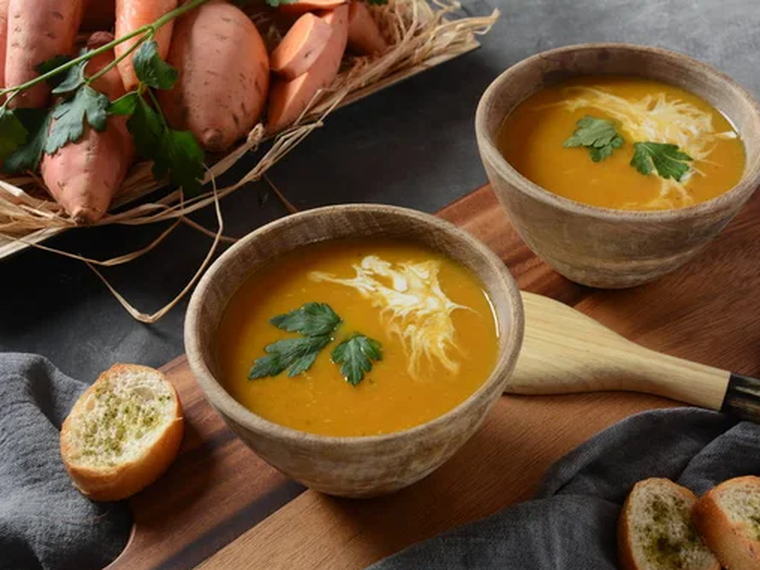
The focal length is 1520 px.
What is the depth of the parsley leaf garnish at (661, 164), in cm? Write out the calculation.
Edges: (632, 155), (692, 168)
Actual size ≈ 3.0 cm
Size in pixels = √((692 - 632)² + (168 - 155)²) = 61 px
Depth = focal length · actual size / size in pixels = 1520 · 3.0 / 61 = 74.8 cm
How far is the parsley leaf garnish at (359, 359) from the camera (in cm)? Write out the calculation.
Edges: (379, 342), (345, 381)
Actual size ≈ 2.2 cm
Size in pixels = √((379 - 345)² + (381 - 342)²) = 52 px
Depth = focal length · actual size / size in pixels = 1520 · 2.2 / 52 = 64.3 cm
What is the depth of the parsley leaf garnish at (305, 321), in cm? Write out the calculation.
Edges: (270, 319), (341, 320)
Actual size ≈ 3.1 cm
Size in pixels = √((341 - 270)² + (320 - 319)²) = 71 px
Depth = focal length · actual size / size in pixels = 1520 · 3.1 / 71 = 66.4 cm
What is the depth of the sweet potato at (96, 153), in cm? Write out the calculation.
Edges: (114, 55), (49, 194)
Actual size ≈ 8.4 cm
Size in pixels = √((114 - 49)² + (194 - 55)²) = 153 px
Depth = focal length · actual size / size in pixels = 1520 · 8.4 / 153 = 83.5 cm
